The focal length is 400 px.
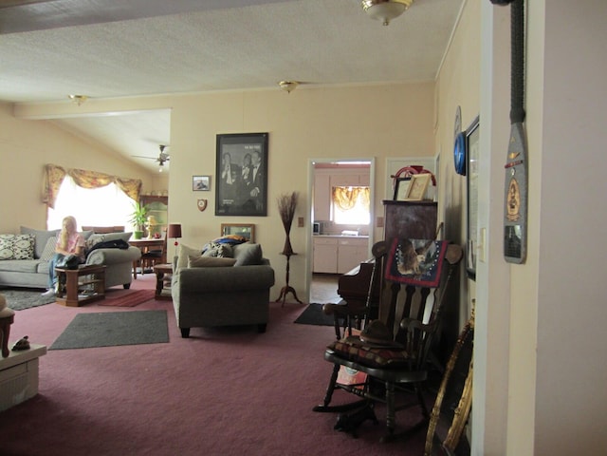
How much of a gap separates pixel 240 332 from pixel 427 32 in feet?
11.3

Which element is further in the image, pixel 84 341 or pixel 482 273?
pixel 84 341

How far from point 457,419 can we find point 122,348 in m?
2.90

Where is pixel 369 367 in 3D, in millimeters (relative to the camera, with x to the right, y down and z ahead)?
(350, 738, 2143)

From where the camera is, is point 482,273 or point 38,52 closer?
point 482,273

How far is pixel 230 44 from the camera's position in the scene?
4.20 metres

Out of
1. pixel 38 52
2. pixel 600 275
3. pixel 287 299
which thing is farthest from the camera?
pixel 287 299

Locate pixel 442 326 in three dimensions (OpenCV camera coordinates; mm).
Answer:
(1088, 769, 3160)

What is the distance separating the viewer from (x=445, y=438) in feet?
6.46

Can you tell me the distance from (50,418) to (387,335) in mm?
1978

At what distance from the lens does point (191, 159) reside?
239 inches

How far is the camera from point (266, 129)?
227 inches

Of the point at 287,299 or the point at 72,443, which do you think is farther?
the point at 287,299

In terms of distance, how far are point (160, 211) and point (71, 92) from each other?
388 centimetres

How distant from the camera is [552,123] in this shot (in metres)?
1.14

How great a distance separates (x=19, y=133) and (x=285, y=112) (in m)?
4.76

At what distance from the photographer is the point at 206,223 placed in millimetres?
6012

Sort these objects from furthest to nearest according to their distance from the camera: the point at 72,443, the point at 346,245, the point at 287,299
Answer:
the point at 346,245 > the point at 287,299 > the point at 72,443

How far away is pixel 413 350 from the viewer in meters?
2.34

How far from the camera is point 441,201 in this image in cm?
407

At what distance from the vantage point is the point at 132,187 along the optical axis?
31.3 ft

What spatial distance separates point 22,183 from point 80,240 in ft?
7.83

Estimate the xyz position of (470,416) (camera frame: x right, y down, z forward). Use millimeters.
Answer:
(837, 942, 2018)
